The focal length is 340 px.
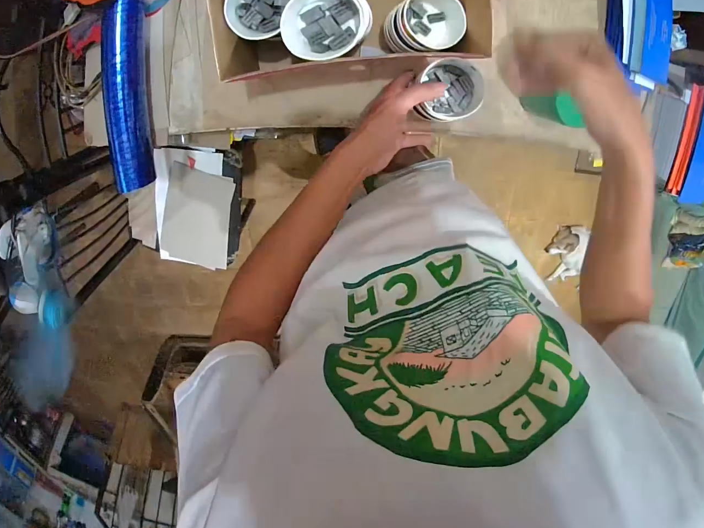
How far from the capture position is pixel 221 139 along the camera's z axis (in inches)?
30.05

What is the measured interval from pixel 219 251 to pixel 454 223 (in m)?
0.859

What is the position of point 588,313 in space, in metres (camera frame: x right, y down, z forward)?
(0.282, 0.066, 0.331)

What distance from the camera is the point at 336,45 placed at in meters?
0.306

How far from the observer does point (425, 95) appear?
333 millimetres

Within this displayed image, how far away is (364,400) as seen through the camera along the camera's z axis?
0.709ft

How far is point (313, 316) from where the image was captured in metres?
0.325

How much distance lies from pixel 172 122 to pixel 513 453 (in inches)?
24.92

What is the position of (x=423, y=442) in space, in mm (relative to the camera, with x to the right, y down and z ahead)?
(41, 111, 184)

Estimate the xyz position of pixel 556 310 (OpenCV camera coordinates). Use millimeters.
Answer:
(181, 45, 261)

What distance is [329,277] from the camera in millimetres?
341

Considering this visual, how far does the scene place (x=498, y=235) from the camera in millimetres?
310

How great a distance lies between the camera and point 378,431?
0.193m

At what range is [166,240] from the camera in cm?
95.0

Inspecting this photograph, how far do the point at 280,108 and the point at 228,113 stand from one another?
0.088 m

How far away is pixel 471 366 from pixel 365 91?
45.1cm
